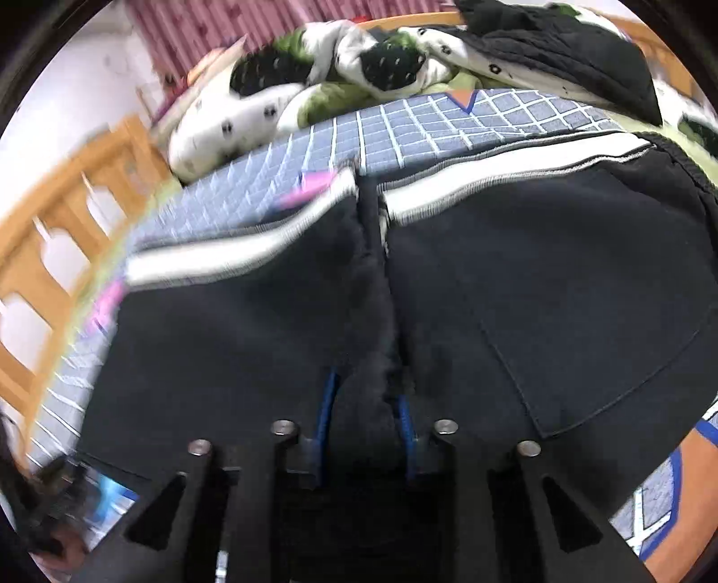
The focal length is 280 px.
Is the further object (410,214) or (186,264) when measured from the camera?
(186,264)

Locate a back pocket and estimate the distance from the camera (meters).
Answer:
(597, 358), 0.094 meters

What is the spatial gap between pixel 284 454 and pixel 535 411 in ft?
0.335

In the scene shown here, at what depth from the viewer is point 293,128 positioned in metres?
0.433

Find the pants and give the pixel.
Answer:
(448, 314)

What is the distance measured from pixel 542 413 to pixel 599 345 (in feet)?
0.148

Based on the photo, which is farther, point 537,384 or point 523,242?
point 523,242

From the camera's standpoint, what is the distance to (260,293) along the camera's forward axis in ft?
0.619

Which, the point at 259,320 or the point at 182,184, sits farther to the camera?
the point at 182,184

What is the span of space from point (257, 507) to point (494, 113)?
46.2cm

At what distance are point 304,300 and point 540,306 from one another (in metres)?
0.142

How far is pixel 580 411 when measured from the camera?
0.089 metres

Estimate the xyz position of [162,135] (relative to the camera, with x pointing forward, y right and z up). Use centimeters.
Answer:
(46.1, -51.2, 43.2)

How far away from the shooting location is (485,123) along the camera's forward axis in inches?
11.48

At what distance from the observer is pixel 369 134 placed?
34.3 centimetres

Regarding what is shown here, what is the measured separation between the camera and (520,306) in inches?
4.84

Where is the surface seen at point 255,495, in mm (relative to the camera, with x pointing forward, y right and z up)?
(53, -27, -47)

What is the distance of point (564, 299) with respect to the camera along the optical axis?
0.114 meters

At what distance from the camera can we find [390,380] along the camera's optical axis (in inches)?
4.90
